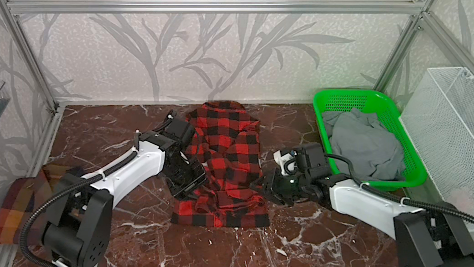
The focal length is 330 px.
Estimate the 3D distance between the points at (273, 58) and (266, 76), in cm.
7.8
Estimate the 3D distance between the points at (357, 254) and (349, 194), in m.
0.365
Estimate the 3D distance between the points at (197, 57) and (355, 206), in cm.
71.5
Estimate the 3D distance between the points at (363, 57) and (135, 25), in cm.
77.3
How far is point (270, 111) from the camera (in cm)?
124.1
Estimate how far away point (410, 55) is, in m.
1.074
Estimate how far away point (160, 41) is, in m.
1.092
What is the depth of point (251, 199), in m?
0.916
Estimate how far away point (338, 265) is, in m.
0.872
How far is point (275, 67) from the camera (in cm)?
118.4
